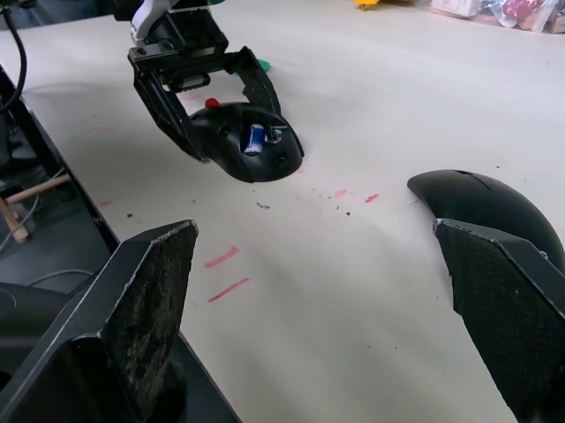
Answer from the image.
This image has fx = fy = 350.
Question: Can you tell how far point 494,253 is from the camera in millimeters? Reply in plain English.
Answer: 74 millimeters from the camera.

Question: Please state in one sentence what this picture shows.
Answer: The picture shows a black robotic gripper above a pale tabletop, next to a rounded black object with a small blue cylinder in it, with another curved black piece lying to the right.

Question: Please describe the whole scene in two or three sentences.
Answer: A pale work surface with several coloured streaks extends across most of the view, with two dark gripper fingers in the lower corners. Toward the upper left, another black gripper is positioned at a rounded black object containing a small blue cylinder, while a smooth black curved piece rests on the right. A yellow item and some clear plastic packaging are partly visible along the top edge.

Question: How far away from the viewer does the battery at 253,138 sit in millimeters? Reply in plain English.
Answer: The battery at 253,138 sits about 236 millimeters away.

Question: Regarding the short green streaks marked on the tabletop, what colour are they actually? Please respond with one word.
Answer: Red.

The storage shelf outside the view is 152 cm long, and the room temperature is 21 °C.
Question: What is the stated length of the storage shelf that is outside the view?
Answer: The storage shelf is stated to be 152 cm long.

Question: Range to point 542,330 in millimeters? Reply in plain English.
Answer: Looks like 60 millimeters.

